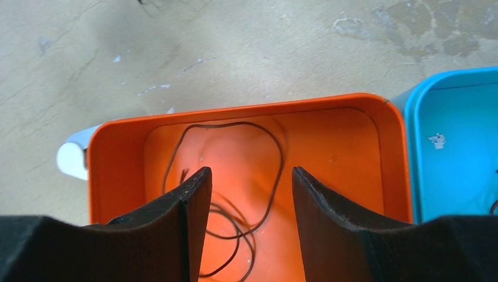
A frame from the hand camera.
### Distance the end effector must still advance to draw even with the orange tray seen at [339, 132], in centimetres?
3.7

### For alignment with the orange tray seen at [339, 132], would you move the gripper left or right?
right

